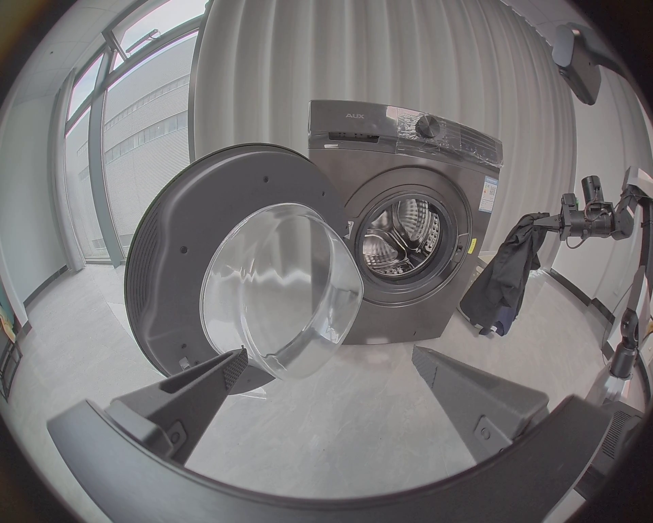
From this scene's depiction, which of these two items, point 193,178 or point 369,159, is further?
point 369,159

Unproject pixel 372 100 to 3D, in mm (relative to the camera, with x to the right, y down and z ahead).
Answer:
(241, -812, 687)

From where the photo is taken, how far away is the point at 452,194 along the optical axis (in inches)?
16.76

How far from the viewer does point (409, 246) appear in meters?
0.811

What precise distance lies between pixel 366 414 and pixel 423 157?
2.572 feet

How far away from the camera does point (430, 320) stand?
64.1 centimetres

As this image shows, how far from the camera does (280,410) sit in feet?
1.524

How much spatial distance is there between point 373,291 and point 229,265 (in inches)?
18.85

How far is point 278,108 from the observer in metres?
0.695

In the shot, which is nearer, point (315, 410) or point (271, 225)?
point (271, 225)

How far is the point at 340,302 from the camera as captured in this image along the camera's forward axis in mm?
347

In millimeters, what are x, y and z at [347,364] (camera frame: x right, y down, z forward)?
(87, 414, 640)

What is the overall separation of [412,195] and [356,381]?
0.651m

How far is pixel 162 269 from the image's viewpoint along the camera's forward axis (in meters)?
0.134

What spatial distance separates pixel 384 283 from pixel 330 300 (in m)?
0.294

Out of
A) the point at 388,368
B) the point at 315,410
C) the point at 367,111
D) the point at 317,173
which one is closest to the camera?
the point at 317,173

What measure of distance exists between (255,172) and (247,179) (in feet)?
0.049

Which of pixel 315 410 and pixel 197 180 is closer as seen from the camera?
pixel 197 180

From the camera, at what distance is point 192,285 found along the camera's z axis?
16.6 centimetres

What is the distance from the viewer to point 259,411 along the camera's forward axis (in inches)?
17.77

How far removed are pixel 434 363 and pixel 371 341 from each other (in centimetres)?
70.2

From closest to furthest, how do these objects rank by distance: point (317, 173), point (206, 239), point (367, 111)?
1. point (206, 239)
2. point (317, 173)
3. point (367, 111)

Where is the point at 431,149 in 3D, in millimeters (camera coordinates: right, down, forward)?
(271, -284, 364)
